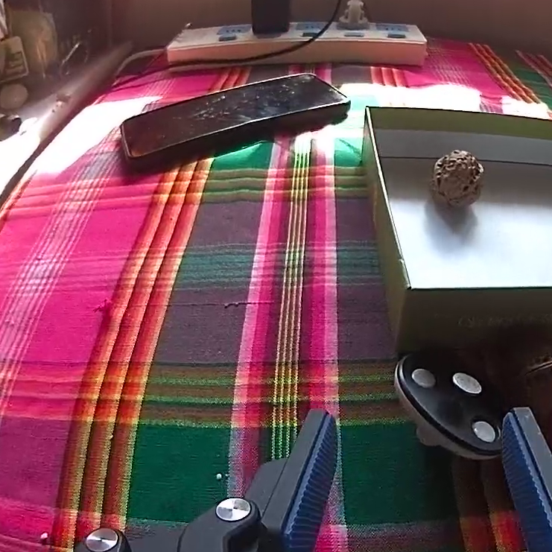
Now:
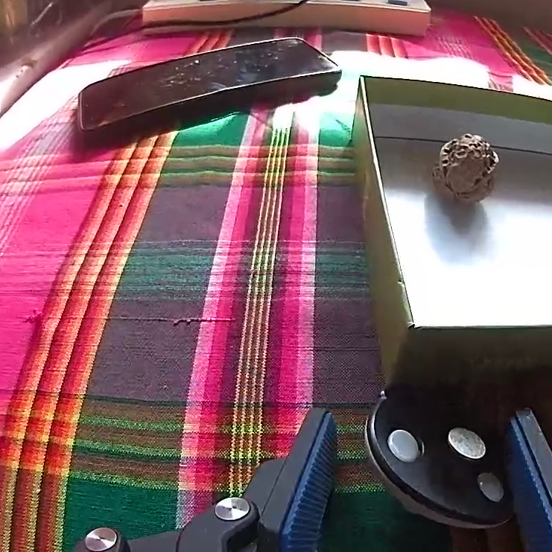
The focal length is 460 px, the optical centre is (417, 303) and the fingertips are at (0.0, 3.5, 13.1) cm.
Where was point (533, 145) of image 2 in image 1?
[519, 157]
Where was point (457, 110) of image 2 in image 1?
[451, 131]
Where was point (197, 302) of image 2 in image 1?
[242, 290]
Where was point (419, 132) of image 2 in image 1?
[418, 152]
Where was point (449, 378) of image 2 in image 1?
[444, 335]
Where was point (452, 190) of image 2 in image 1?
[445, 196]
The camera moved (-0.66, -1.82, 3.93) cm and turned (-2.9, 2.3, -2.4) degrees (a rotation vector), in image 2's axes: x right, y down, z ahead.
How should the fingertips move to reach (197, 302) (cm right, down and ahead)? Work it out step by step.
In image 1: (242, 290)
Lens distortion: significant, but it mostly cancels in the depth
With the camera's turn undone = (242, 290) rotated by (2.9, -2.3, 2.4) degrees = (221, 258)
Parallax in y = 258 - 302 = -44 px
Pixels from centre = 258 - 303 = -45 px
Depth = (focal length × move down - pixels from centre × move ahead) / parallax = (460 × (-1.82) - (-45) × 3.93) / (-44) = (-837.2 - (-176.85)) / (-44) = -660.35 / (-44) = 15.0 cm
Right of the camera ≈ -7.8 cm
Down from the camera ≈ 0.0 cm
From the fingertips = (right, down, depth) - fingertips = (-7.8, 0.0, 15.0) - (0.0, 3.5, 13.1) = (-7.8, -3.5, 1.9) cm
If I closed now, would that point be between the fingertips? no
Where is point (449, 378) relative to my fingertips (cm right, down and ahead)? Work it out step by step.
In image 1: (444, 335)
Lens distortion: small
With the camera's turn undone = (444, 335) rotated by (2.9, -2.3, 2.4) degrees = (425, 312)
Parallax in y = 312 - 378 = -66 px
Pixels from centre = 312 - 303 = 9 px
Depth = (focal length × move down - pixels from centre × move ahead) / parallax = (460 × (-1.82) - 9 × 3.93) / (-66) = (-837.2 - 35.37) / (-66) = -872.57 / (-66) = 13.2 cm
Right of the camera = (x - centre x) × depth / focal length = (449 - 417) × 13.2 / 460 = 0.9 cm
Down from the camera = (y - centre y) × depth / focal length = (378 - 303) × 13.2 / 460 = 2.2 cm
From the fingertips = (right, down, depth) - fingertips = (0.9, 2.2, 13.2) - (0.0, 3.5, 13.1) = (0.9, -1.3, 0.1) cm
If I closed now, would that point be between the fingertips? maybe
